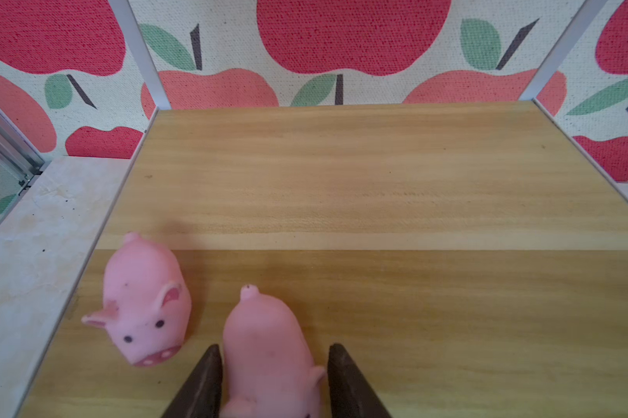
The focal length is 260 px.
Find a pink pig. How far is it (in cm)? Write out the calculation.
Pixel: (143, 317)
Edges: (103, 284), (187, 323)
Apparent size = √((187 - 103)² + (323 - 284)²) = 93 px
Actual size ≈ 3.6 cm
Depth = focal length × actual size / apparent size = 260 × 3.6 / 93 = 10.1 cm
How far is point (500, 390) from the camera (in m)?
0.098
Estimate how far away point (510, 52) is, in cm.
27.8
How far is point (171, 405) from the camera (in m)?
0.066
